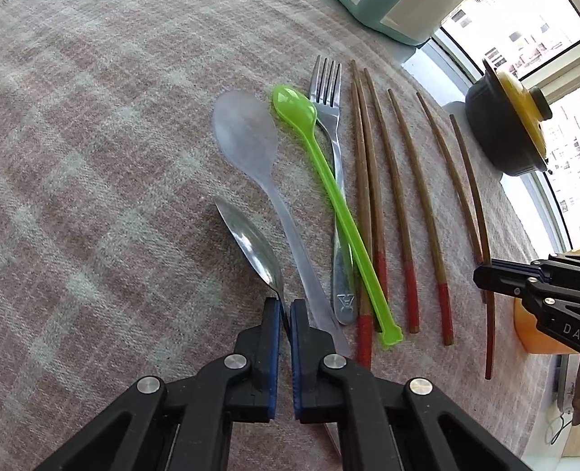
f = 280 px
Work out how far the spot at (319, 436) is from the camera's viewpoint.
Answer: 12.1 cm.
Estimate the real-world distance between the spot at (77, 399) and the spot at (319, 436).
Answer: 12.3 cm.
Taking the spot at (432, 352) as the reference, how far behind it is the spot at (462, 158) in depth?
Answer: 8.5 cm.
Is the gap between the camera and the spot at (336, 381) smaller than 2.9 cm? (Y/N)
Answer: N.
